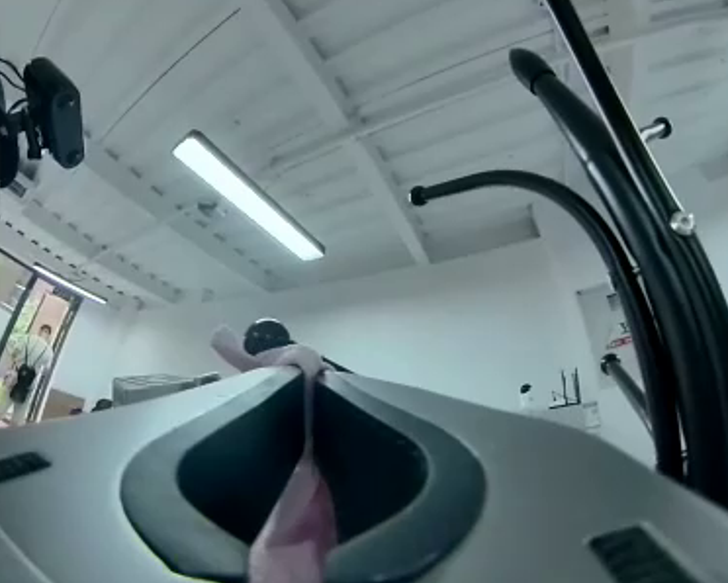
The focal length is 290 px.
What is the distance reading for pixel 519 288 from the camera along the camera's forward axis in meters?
1.996

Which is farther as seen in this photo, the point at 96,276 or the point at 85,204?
the point at 96,276

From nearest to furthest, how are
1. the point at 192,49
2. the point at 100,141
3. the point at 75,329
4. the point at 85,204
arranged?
1. the point at 192,49
2. the point at 100,141
3. the point at 85,204
4. the point at 75,329

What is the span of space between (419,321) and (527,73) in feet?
6.898

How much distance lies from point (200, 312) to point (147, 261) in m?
0.908

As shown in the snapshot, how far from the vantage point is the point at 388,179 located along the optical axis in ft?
5.482

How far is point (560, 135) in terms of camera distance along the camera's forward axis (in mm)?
1465

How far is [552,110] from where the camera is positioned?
172 mm

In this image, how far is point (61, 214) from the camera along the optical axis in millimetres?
2117

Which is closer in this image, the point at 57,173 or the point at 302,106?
the point at 302,106

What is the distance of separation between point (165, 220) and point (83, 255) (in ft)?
5.905

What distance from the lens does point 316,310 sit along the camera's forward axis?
268.4 centimetres

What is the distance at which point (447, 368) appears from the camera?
6.630 ft

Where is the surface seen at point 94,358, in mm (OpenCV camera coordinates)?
(-4066, 1302, 3561)

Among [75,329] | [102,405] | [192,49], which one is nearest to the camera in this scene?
[192,49]

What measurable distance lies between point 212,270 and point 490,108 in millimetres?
2992

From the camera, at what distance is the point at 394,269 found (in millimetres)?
2498

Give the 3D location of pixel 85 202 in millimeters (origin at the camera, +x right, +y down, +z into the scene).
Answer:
(-2588, -697, 1936)

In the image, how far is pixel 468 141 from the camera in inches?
60.53

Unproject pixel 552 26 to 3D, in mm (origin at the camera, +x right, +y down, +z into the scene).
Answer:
(920, -1108, 896)

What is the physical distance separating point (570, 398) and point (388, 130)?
1830 mm

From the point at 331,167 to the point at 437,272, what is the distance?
45.94 inches

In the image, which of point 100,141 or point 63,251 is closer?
point 100,141
